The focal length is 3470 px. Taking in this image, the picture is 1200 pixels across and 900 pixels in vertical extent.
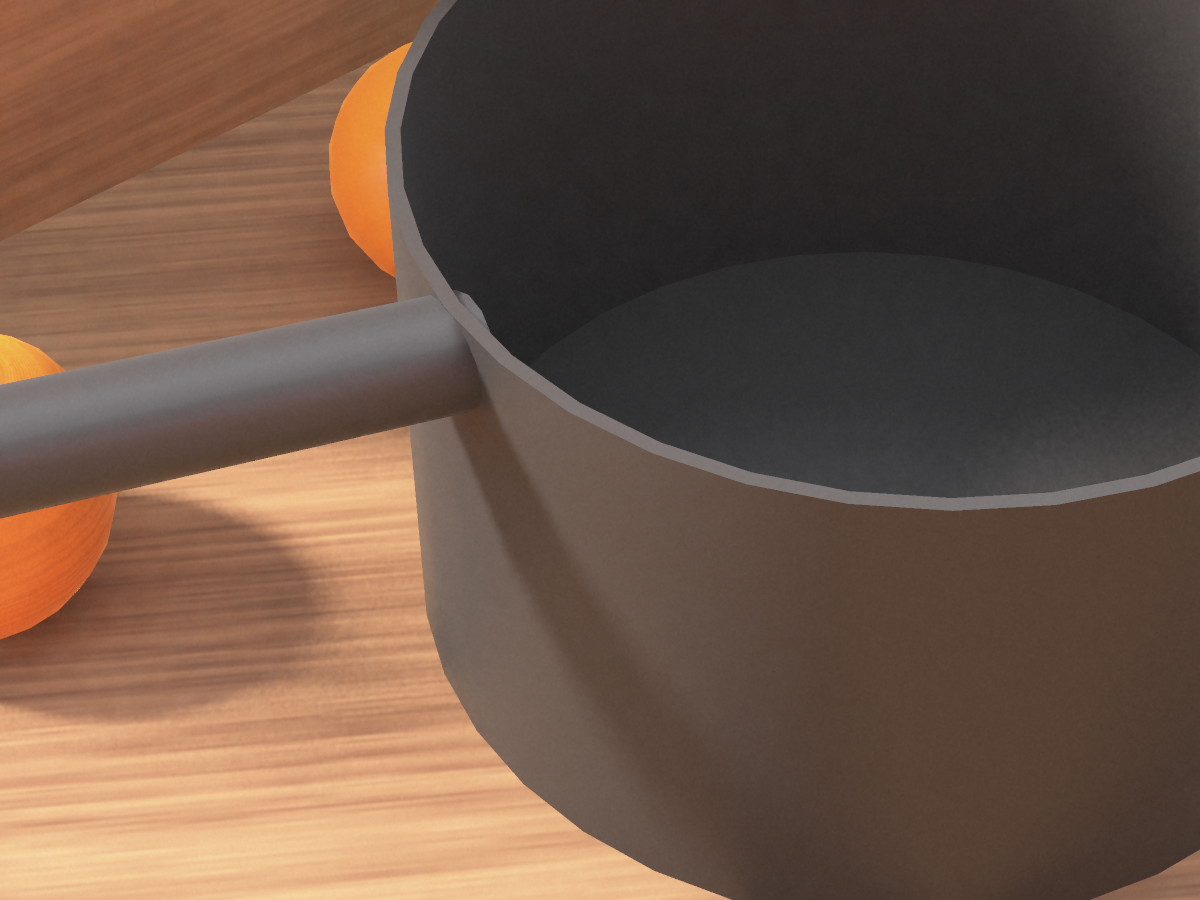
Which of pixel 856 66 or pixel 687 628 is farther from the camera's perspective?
pixel 856 66

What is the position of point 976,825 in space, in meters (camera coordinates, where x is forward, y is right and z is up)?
(0.638, 0.069, -0.069)

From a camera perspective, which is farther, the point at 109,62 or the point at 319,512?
the point at 109,62

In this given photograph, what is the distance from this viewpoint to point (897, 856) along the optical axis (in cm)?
64.4

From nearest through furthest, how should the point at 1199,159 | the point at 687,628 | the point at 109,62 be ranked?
1. the point at 687,628
2. the point at 1199,159
3. the point at 109,62

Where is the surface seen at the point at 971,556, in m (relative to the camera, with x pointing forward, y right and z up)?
(0.585, 0.063, -0.018)

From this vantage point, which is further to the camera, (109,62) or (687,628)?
(109,62)

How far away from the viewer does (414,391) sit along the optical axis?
607 millimetres

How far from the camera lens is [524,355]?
762 millimetres

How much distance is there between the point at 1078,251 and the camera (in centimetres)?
77.7

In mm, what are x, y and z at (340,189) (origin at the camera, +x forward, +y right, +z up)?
(767, -57, 58)

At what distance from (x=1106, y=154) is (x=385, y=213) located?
158 millimetres

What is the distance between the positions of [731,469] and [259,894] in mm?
145

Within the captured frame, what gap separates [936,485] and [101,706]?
182 millimetres

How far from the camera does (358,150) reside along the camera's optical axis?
0.76m

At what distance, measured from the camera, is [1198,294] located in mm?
759

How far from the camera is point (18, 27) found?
0.77m

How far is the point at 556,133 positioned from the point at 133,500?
0.12m

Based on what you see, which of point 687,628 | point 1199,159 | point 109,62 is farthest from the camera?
point 109,62

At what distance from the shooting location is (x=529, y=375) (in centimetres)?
60.1

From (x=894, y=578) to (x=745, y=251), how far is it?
0.21m

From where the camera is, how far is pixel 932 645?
23.67 inches

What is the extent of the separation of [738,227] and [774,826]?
7.22 inches
